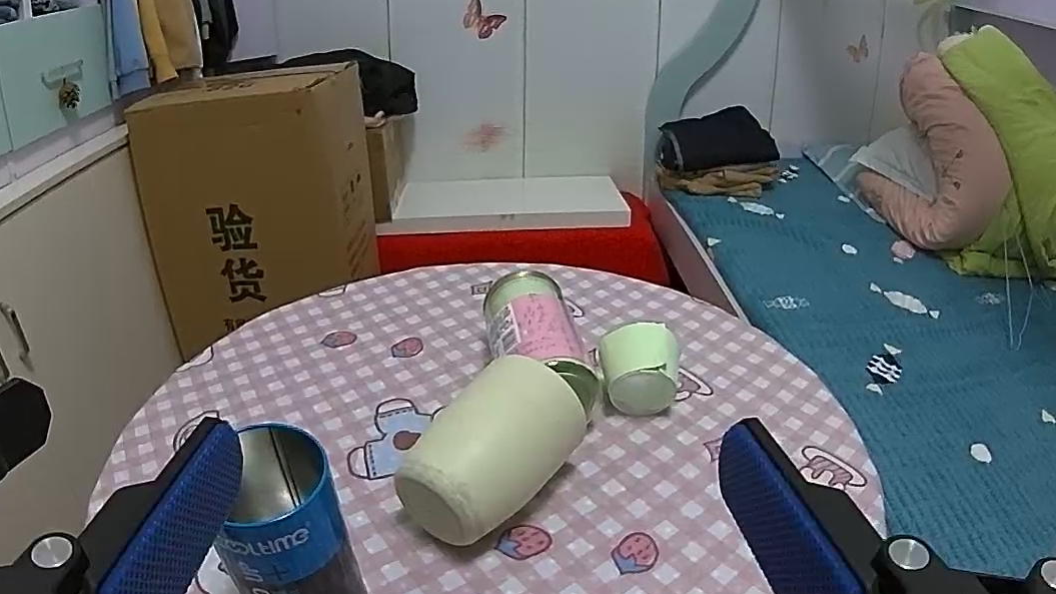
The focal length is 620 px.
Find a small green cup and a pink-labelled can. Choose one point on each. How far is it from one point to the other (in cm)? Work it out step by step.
Small green cup: at (641, 369), depth ≈ 41.7 cm
Pink-labelled can: at (531, 324), depth ≈ 44.5 cm
Gap in the image plane ≈ 8.2 cm
Depth gap = 44.5 − 41.7 = 2.8 cm
Straight-line distance = √(gap in the image plane² + depth gap²) = √(8.2² + 2.8²) = 8.7 cm
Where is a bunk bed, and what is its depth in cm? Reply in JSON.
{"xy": [981, 329], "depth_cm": 95.1}
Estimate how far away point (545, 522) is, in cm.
35.7
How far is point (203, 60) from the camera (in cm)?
154.8
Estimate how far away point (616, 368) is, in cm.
43.1
